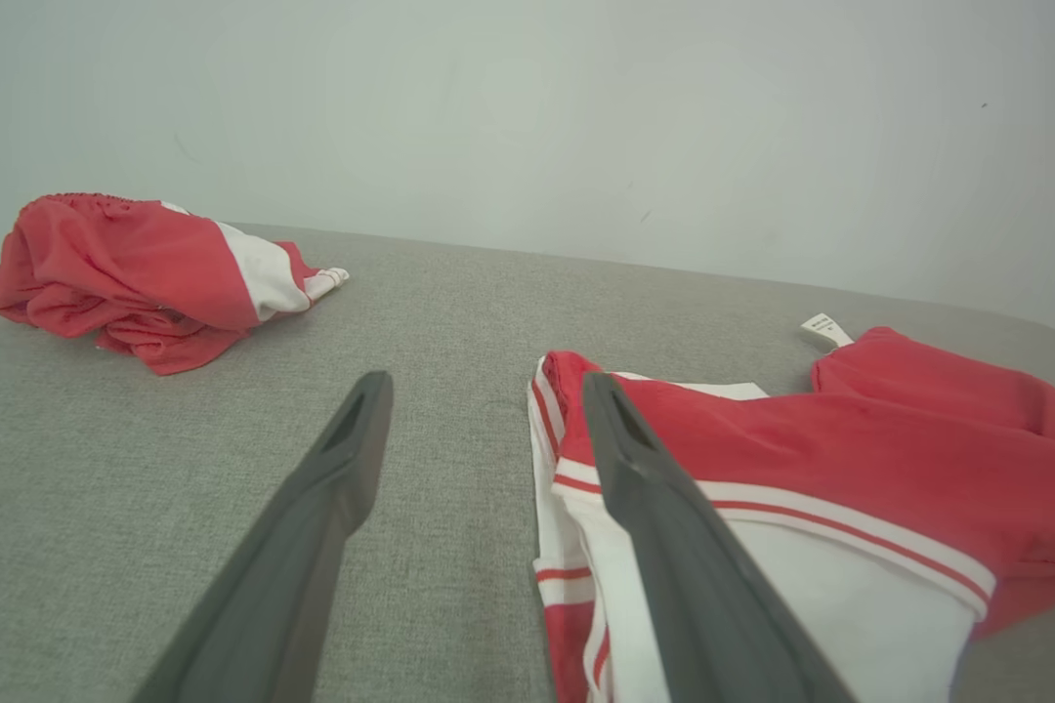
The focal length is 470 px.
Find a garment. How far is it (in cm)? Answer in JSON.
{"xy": [124, 267], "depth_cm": 23.2}
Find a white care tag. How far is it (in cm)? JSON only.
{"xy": [819, 325], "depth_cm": 34.9}
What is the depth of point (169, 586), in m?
0.17
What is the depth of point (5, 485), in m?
0.19
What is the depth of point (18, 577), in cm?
16.2
